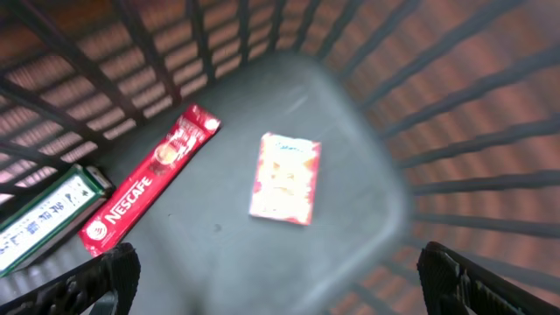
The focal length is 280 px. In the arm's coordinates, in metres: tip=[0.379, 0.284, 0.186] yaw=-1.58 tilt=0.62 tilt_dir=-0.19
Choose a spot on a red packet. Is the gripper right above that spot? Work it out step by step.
Red packet: pixel (109, 224)
Going straight down, the gripper lands at: (254, 223)
Error right in the picture ≈ -0.119 m
Error up in the picture ≈ -0.001 m
Picture right, in the arm's axes = (cos(yaw), sin(yaw)) = (cos(-1.58), sin(-1.58)) = (-0.009, -1.000)
Picture up, in the arm's axes = (-sin(yaw), cos(yaw)) = (1.000, -0.009)
Move = error right * picture right + error up * picture up = -0.119 * (-0.009, -1.000) + (-0.001) * (1.000, -0.009) = (0.000, 0.119) m
New position = tip + move = (0.379, 0.284) + (0.000, 0.119) = (0.379, 0.403) m
Length of the move = sqrt(0.000^2 + 0.119^2) = 0.119 m
Lined up (within 0.02 m)? 0.119 >= 0.02, so no
